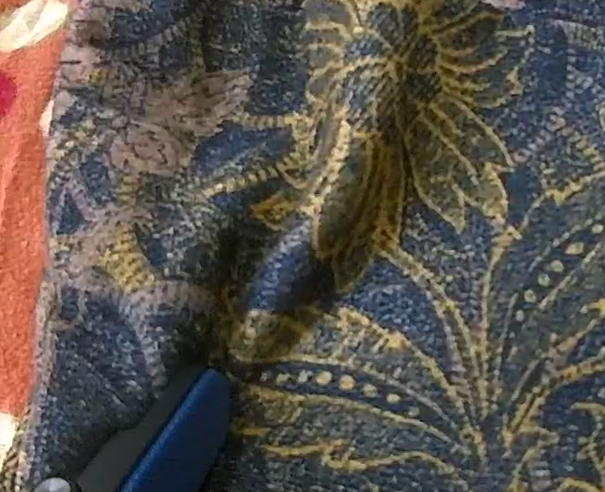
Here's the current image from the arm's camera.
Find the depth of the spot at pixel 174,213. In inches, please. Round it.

5 inches

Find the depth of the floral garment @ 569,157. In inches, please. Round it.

5 inches

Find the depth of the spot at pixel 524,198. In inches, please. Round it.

5 inches

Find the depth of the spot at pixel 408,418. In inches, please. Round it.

4 inches

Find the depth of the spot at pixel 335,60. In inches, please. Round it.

5 inches

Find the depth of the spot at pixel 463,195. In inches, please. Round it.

5 inches

